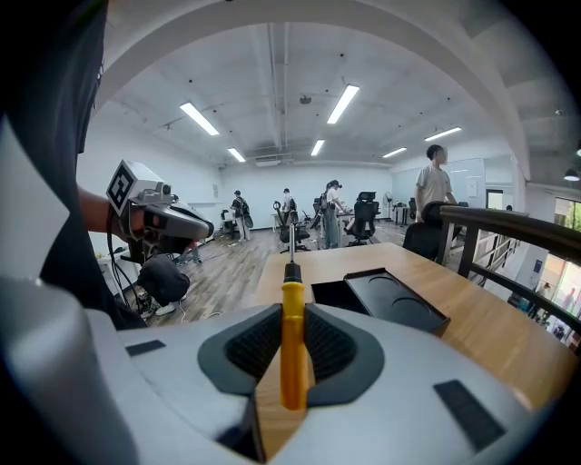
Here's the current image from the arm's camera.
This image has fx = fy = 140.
Prompt: Check whether the distance from the camera to the surface at (386,131) exceeds 150 cm.
Response: Yes.

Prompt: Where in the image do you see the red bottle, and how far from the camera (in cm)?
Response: This photo doesn't show any red bottle.

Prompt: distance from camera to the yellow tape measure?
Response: I can't answer that: there isn't a yellow tape measure in the photo.

Prompt: Please report the distance between the lens and the surface at (206,311).
Response: 132 cm, roughly.

Prompt: the screwdriver further than 5 cm from cam
Response: Yes.

